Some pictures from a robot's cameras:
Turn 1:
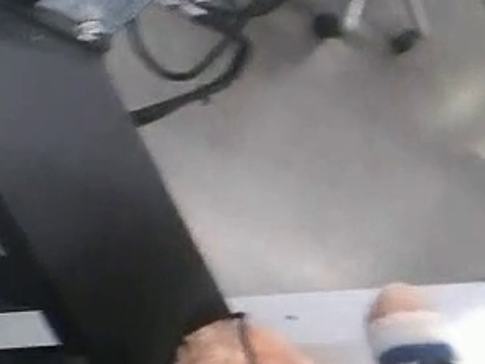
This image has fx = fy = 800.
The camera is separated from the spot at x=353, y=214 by 1.9 m.
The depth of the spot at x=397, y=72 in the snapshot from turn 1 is 2.3 m.
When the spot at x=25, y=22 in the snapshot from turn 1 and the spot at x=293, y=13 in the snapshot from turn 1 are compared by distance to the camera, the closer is the spot at x=25, y=22 in the snapshot from turn 1.
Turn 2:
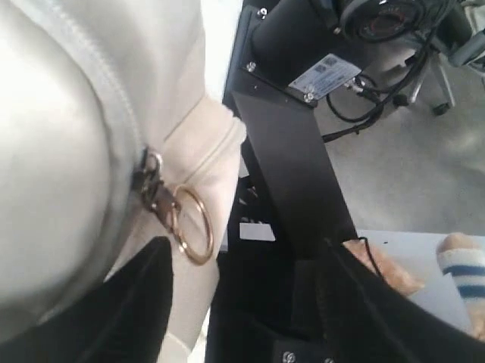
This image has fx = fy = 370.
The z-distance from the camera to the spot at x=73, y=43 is 0.1 m.
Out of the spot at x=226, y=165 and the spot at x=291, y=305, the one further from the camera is the spot at x=291, y=305.
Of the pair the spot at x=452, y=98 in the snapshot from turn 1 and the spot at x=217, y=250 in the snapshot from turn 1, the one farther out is the spot at x=452, y=98 in the snapshot from turn 1.
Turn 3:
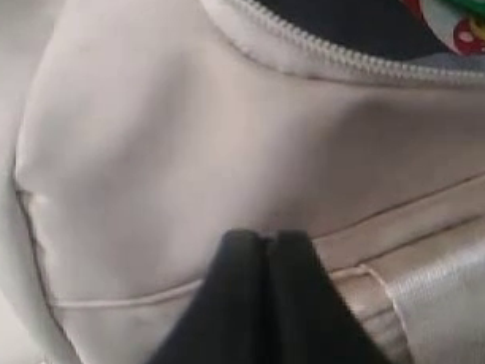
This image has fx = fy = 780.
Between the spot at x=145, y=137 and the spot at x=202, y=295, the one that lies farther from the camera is the spot at x=145, y=137.
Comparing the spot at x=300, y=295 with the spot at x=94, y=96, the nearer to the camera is the spot at x=300, y=295.
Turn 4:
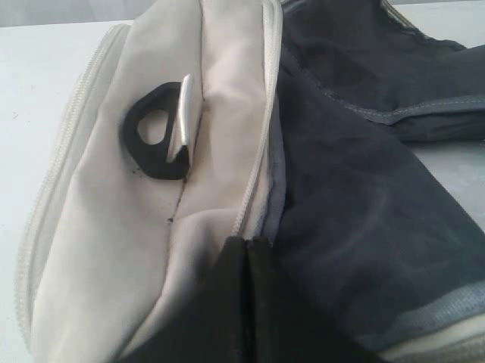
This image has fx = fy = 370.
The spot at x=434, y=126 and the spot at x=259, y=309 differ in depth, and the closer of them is the spot at x=259, y=309.
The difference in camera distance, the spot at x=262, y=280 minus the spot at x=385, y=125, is -0.2 m.
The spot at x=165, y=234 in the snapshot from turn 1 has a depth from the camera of 0.4 m.
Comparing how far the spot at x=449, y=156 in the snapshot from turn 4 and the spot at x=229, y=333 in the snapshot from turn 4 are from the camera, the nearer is the spot at x=229, y=333 in the snapshot from turn 4.
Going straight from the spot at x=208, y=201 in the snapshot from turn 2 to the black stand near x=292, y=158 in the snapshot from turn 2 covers 0.2 m.
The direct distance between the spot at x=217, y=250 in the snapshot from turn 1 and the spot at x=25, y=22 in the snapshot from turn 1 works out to 1.2 m.
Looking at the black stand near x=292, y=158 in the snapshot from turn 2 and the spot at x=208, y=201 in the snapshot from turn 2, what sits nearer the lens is the spot at x=208, y=201 in the snapshot from turn 2.
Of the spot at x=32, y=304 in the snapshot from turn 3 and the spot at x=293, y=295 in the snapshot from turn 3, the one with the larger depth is the spot at x=32, y=304 in the snapshot from turn 3.
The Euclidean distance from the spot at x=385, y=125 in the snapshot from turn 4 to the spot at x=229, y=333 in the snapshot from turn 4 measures 0.2 m.
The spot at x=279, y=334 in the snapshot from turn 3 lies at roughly 0.1 m from the camera.
